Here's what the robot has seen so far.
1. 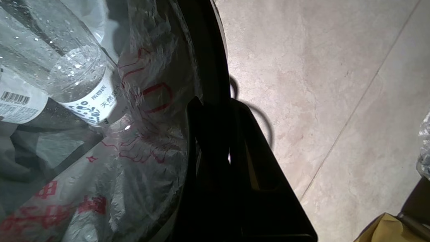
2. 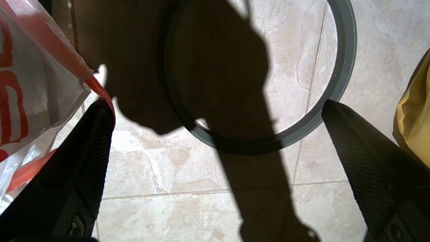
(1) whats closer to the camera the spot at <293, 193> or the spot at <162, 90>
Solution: spot at <162, 90>
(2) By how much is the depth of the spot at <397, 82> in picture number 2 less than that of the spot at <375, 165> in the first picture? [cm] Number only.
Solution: 10.9
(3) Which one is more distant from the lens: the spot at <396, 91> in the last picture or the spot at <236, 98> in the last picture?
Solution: spot at <396, 91> in the last picture
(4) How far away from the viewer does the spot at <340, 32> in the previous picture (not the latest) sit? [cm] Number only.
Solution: 43.6
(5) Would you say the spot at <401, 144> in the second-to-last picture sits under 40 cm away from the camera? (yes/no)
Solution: No
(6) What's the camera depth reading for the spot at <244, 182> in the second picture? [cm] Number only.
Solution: 41.8
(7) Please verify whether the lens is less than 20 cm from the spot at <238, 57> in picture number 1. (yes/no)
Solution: No
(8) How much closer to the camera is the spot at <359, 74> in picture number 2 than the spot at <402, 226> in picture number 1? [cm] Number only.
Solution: 13.6
